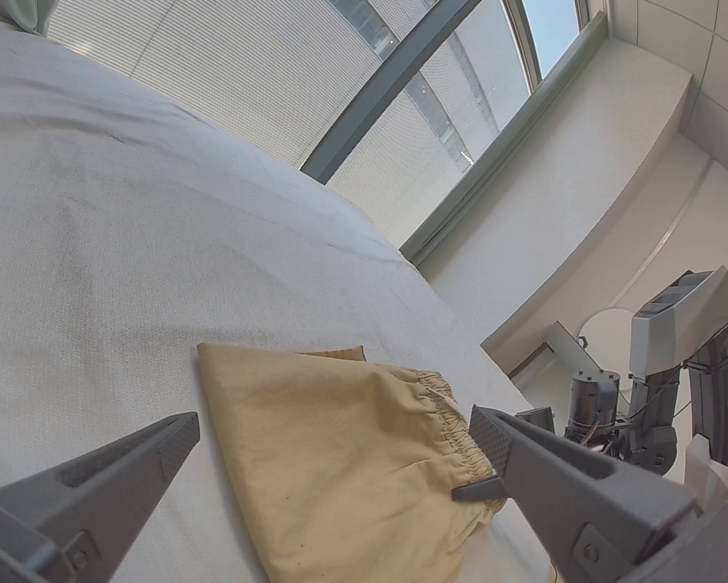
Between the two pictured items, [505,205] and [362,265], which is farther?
[505,205]

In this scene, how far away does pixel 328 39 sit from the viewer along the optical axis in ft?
3.24

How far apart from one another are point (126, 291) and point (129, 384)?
0.09 m

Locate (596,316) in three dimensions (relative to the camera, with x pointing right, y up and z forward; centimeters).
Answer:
(202.8, -24.1, 219.2)

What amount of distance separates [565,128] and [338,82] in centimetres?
164.1

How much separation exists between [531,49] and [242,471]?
8.566 ft

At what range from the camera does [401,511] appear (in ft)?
0.67

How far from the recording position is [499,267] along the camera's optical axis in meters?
1.89

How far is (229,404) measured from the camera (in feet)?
0.62

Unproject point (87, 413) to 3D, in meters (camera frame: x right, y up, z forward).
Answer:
(-0.161, -0.077, 0.121)

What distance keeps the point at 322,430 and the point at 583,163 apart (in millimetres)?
2280

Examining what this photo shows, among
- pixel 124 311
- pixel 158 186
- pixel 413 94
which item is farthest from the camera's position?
pixel 413 94

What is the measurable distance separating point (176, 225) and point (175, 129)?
0.44m

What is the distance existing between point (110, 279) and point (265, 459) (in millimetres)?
191

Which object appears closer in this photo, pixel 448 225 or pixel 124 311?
pixel 124 311

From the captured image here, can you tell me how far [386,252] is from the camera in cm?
114.4

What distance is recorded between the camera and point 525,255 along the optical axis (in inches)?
71.28

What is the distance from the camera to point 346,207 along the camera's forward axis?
1.33 m

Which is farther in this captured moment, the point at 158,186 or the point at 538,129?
the point at 538,129

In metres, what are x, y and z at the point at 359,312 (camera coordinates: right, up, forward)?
(-0.007, -0.037, 0.518)

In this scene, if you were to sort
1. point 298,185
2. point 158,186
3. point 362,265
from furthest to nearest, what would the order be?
point 298,185 → point 362,265 → point 158,186

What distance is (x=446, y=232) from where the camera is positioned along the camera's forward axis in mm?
2010

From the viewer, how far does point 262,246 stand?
1.430ft
